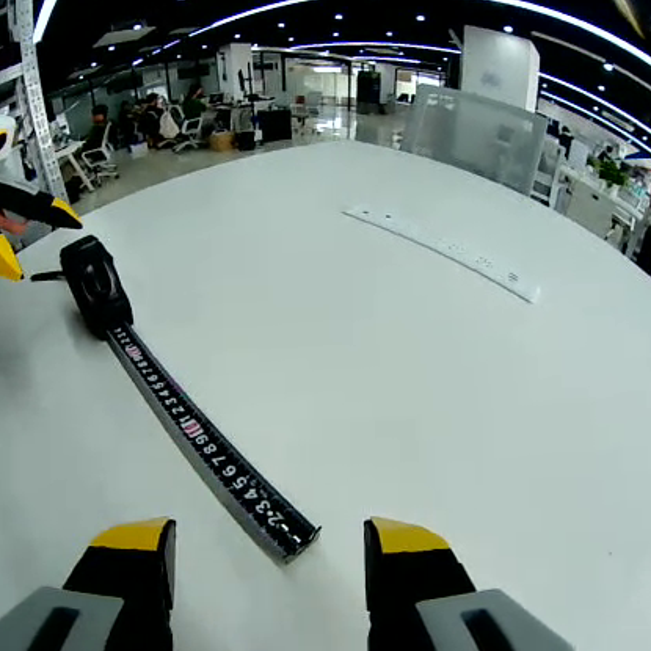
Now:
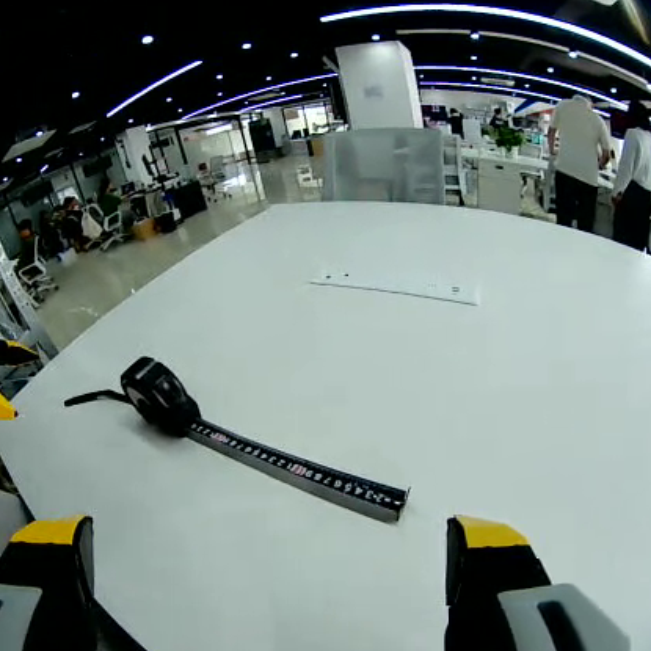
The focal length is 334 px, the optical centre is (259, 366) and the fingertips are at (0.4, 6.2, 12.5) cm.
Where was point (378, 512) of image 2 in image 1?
[264, 542]
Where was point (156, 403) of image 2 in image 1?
[81, 290]
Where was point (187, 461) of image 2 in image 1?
[94, 369]
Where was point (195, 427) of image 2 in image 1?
[117, 332]
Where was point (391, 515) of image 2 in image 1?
[280, 553]
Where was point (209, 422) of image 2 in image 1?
[134, 332]
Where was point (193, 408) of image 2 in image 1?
[124, 309]
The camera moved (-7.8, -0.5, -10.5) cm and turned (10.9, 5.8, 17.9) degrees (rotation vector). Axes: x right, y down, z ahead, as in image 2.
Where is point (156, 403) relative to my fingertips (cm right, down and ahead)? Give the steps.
Same point in image 1: (81, 290)
Lens distortion: too large to triangulate
Depth by eye ≈ 35.9 cm
Right of the camera ≈ -11.6 cm
Down from the camera ≈ 4.2 cm
Offset = (right, down, depth) − fingertips = (-11.6, 4.2, 35.9) − (0.4, 6.2, 12.5) = (-12.0, -2.0, 23.4) cm
Between the fingers? no
